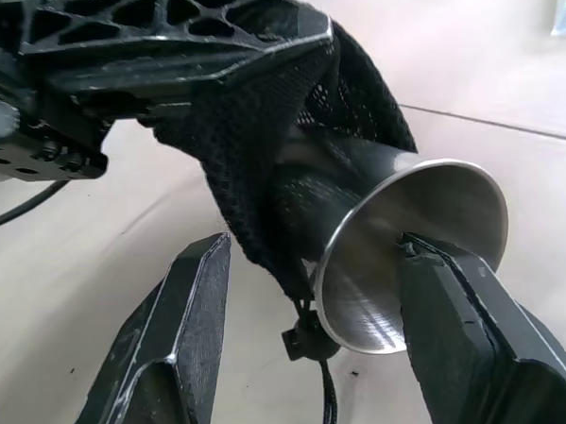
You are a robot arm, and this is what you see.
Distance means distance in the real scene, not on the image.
Checking: how far is the spot at (10, 119) from the spot at (557, 26)? Round it.
Answer: 29 cm
For this image, determine the depth of the spot at (557, 26). Round it.
Answer: 23 cm
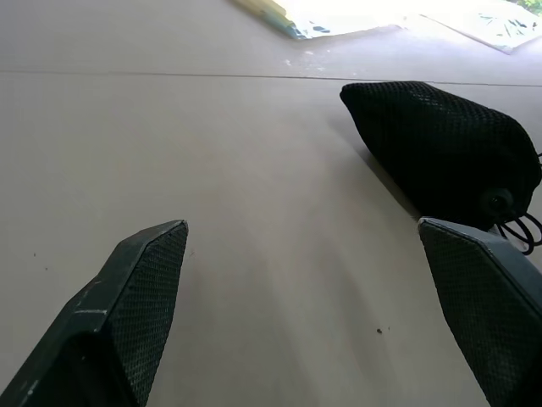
Checking: how far is the spot at (272, 169) from the spot at (497, 253)? Round it.
Answer: 15 cm
For this image, determine the depth of the spot at (336, 171). Round it.
Answer: 22 cm
